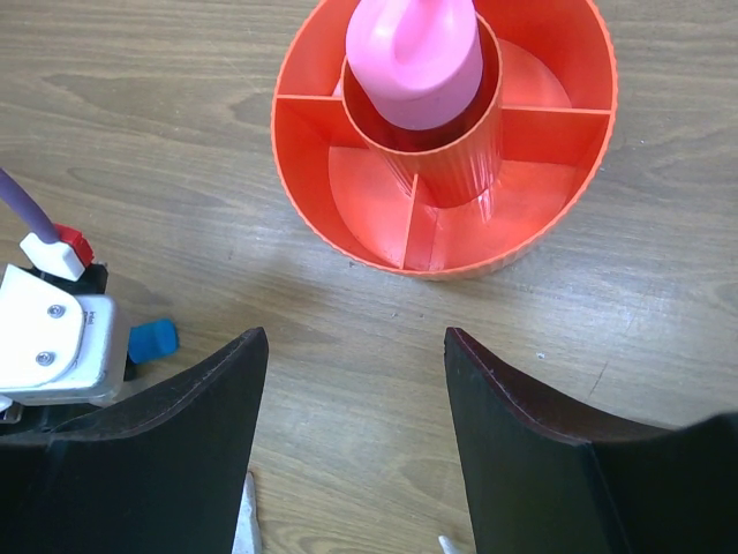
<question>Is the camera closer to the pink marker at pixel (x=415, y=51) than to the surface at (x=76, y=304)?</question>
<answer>Yes</answer>
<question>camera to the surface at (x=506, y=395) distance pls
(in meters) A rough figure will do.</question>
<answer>0.09 m</answer>
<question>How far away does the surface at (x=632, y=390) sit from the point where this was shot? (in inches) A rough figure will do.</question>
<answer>10 in</answer>
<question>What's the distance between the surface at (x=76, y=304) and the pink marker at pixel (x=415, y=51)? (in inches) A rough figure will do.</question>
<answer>7 in</answer>
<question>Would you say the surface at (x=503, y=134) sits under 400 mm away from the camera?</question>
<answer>Yes</answer>
